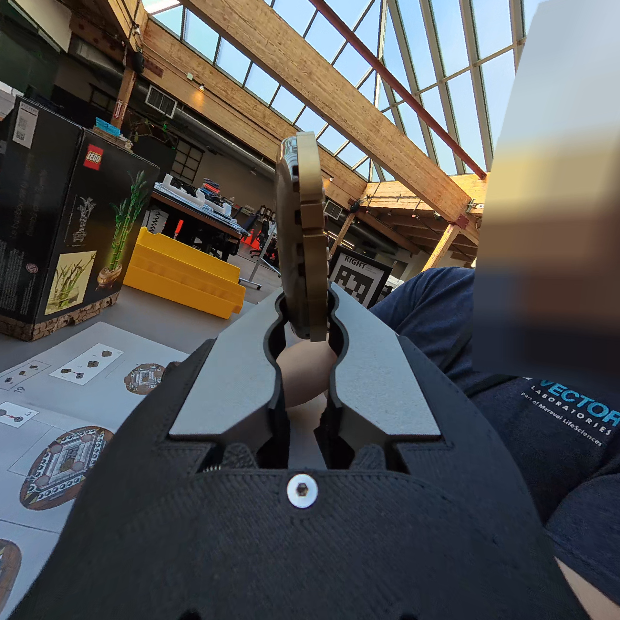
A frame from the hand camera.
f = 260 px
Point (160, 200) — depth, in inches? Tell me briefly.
The estimated depth of point (160, 200) from the camera is 60.6 in.

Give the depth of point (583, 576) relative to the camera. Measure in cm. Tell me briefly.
In this image, the depth of point (583, 576) is roughly 21.3 cm.

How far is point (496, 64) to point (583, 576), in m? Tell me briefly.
The distance of point (496, 64) from point (583, 576) is about 6.564 m.

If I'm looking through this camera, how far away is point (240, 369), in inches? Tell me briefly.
The range from the camera to point (240, 369) is 3.2 in.

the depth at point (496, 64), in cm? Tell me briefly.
In camera coordinates, point (496, 64) has a depth of 429.6 cm.

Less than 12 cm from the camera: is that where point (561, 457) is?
No

